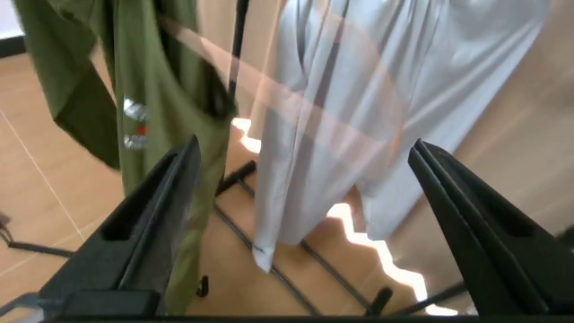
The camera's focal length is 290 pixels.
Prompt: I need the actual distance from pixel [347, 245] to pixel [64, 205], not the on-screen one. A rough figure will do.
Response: Approx. 113 cm.

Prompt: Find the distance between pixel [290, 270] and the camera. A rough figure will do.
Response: Approx. 111 cm.

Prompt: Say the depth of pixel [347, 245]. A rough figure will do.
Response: Approx. 121 cm.

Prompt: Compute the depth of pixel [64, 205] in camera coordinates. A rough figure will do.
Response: Approx. 111 cm.

